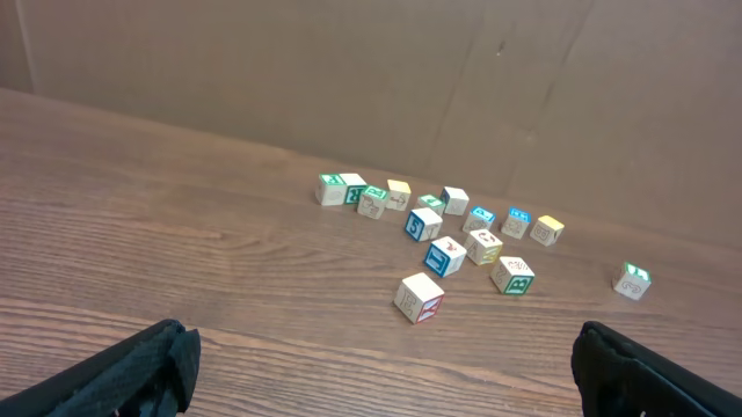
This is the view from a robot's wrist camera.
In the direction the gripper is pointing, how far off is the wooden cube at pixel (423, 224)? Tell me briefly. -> 33.2 cm forward.
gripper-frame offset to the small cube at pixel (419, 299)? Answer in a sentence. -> The fingertips will meet the small cube at pixel (419, 299) after a gripper-frame move of 4.2 cm to the right, 14.7 cm down and 19.5 cm forward.
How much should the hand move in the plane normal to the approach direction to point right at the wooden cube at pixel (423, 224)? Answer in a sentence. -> You'd move 6.2 cm to the right and 14.5 cm down.
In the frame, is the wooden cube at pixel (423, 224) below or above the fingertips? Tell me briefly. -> The wooden cube at pixel (423, 224) appears above the fingertips in the frame.
